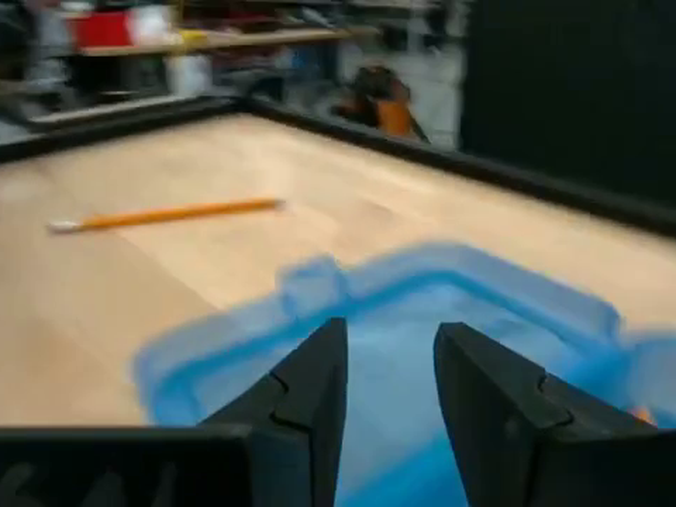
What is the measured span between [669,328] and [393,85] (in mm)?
2523

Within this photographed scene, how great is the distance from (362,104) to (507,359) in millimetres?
2659

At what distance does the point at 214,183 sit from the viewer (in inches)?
17.78

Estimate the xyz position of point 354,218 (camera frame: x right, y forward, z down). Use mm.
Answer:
(14, 386, -29)

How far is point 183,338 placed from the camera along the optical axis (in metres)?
0.257

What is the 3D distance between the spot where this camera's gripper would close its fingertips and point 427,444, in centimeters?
10.9

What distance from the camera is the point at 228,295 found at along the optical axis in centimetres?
29.4

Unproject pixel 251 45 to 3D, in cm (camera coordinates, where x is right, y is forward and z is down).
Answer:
(-44.5, 235.1, -106.8)

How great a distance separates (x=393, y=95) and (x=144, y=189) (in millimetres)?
2353

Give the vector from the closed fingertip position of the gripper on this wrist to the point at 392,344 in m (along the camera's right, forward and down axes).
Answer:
(0.018, 0.141, 0.031)

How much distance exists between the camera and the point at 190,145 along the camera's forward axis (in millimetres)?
557

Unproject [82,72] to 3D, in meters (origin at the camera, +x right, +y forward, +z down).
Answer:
(-1.043, 1.868, -0.738)

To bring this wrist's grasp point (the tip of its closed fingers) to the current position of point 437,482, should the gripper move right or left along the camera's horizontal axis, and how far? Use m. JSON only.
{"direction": "right", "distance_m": 0.025}

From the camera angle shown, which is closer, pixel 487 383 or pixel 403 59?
pixel 487 383

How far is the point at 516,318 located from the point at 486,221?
0.143 meters

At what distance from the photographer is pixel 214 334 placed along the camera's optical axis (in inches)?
10.18

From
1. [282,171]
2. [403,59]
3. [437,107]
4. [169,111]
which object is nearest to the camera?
[282,171]

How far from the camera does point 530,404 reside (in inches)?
2.52

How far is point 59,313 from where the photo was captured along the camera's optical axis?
0.277 m

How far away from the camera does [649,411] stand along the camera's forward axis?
0.667 feet

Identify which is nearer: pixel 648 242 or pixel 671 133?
pixel 648 242

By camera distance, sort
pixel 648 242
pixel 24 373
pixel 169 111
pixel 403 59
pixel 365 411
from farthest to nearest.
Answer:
pixel 403 59 → pixel 169 111 → pixel 648 242 → pixel 24 373 → pixel 365 411

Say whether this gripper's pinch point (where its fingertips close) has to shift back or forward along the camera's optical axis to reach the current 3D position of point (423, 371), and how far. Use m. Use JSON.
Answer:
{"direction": "forward", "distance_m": 0.123}

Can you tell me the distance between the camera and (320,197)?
423 millimetres

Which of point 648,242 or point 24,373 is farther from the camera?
point 648,242

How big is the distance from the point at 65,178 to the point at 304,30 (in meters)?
2.506

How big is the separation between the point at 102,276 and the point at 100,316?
0.045 meters
